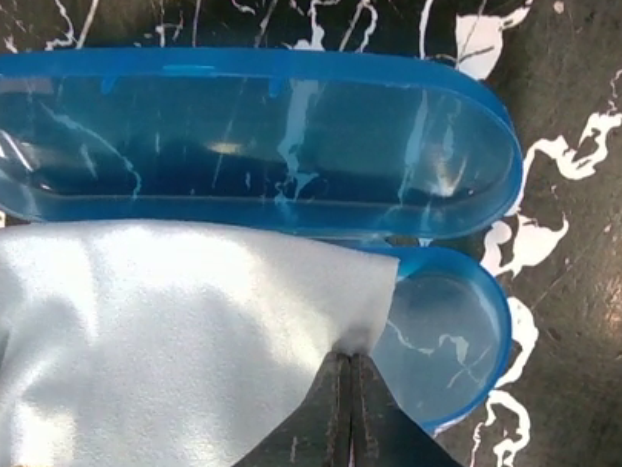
[request] what is distance of point column 449, row 89 to the camera
Answer in a sentence.
[reply] The distance between the lens and point column 449, row 89 is 16.2cm.
[request] what is distance of point column 128, row 248 to the camera
Answer in a sentence.
[reply] The distance between the lens and point column 128, row 248 is 16.5cm.
[request] what is distance of point column 106, row 380 to the camera
Answer in a sentence.
[reply] The distance between the lens and point column 106, row 380 is 16.8cm.
